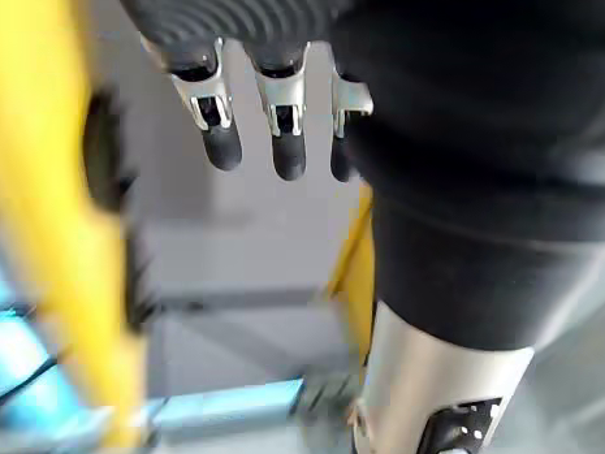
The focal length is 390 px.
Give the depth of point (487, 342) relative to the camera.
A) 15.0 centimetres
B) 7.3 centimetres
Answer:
B
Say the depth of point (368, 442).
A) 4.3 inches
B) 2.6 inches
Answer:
A
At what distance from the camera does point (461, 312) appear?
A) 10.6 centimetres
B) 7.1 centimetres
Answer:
B
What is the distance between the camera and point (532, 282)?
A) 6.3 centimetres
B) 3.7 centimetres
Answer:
A
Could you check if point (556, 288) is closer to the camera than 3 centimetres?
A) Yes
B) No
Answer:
B
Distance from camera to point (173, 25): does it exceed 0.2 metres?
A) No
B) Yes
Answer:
A
